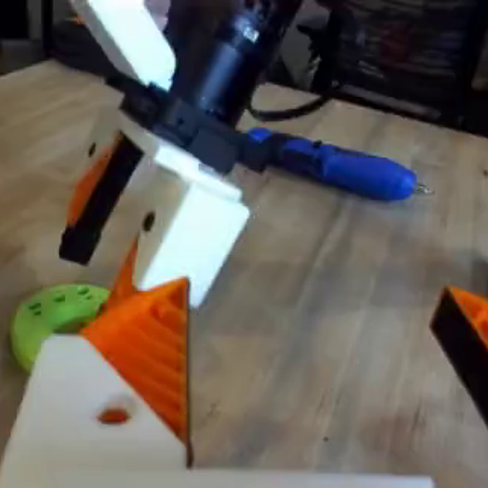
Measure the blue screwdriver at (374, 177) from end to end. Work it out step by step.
Actual size ≈ 20.3 cm
Edges: (271, 152), (431, 191)
Size in the image = sqrt((431 - 271)^2 + (191 - 152)^2) = 165 px
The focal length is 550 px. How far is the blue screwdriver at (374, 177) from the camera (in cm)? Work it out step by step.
Depth = focal length * actual size / size in the image = 550 * 20.3 / 165 = 67.7 cm
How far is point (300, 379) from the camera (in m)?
0.40
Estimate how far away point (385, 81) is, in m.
1.70
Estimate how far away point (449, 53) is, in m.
1.59
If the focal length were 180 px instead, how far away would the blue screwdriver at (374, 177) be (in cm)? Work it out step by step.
Depth = focal length * actual size / size in the image = 180 * 20.3 / 165 = 22.1 cm
